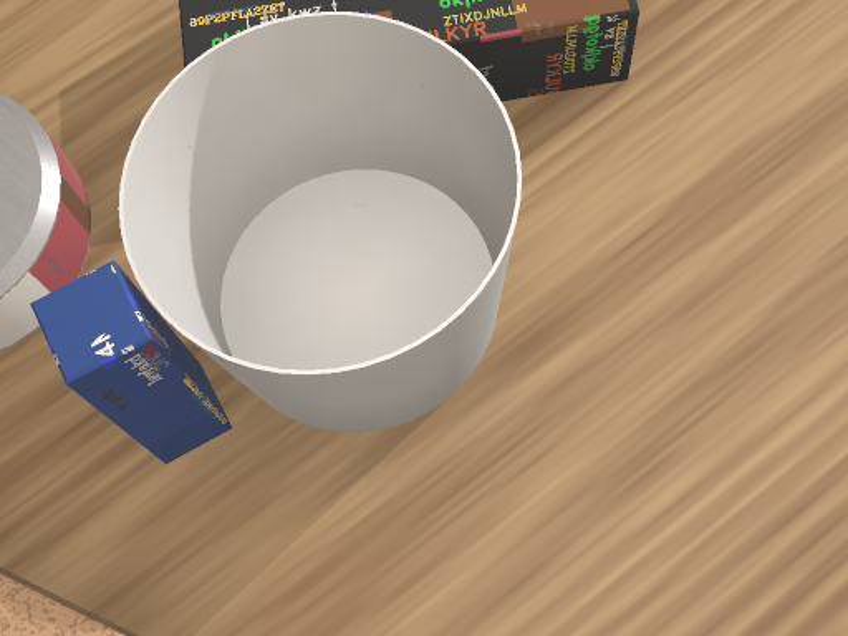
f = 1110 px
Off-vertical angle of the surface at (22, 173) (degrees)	90
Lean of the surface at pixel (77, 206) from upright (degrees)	0
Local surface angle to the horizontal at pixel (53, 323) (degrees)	1
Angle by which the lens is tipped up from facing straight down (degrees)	21
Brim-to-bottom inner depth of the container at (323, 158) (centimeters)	7.3
